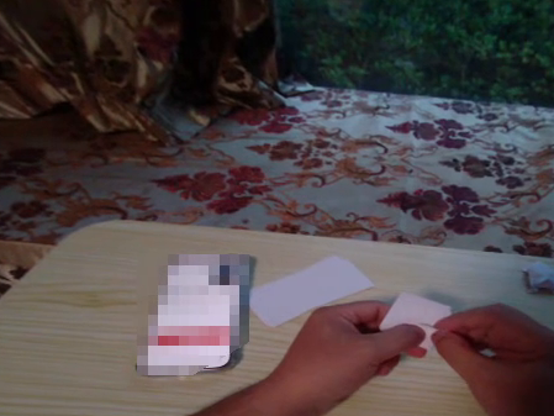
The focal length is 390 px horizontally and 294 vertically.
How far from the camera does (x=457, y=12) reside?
11.007 feet

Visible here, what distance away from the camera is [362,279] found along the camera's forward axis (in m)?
0.386

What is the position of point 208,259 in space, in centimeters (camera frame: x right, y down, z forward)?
(-6.5, 6.7, 39.4)

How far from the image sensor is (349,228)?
0.739 m

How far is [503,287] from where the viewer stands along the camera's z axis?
0.361 metres

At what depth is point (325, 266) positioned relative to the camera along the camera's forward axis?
40.8cm

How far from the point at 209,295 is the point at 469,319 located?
248 mm

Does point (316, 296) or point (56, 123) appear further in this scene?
point (56, 123)

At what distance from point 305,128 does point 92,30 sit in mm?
506

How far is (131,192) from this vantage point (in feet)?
2.945

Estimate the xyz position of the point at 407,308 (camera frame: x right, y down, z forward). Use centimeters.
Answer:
(9.5, 9.7, 26.8)

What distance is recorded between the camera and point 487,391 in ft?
0.659

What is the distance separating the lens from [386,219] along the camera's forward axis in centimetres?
75.6

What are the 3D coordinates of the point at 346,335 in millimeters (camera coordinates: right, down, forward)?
(43, 109, 239)

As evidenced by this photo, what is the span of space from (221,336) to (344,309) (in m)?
0.115

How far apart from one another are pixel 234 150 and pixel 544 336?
905mm

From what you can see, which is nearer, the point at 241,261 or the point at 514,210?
the point at 241,261

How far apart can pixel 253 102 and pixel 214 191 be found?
1.538ft

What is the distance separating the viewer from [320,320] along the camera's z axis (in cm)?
26.3

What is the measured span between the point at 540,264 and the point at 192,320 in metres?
0.371

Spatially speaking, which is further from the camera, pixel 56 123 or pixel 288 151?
pixel 56 123

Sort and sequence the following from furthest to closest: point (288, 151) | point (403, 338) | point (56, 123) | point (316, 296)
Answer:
1. point (56, 123)
2. point (288, 151)
3. point (316, 296)
4. point (403, 338)

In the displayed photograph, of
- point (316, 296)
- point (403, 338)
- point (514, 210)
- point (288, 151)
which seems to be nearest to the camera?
point (403, 338)
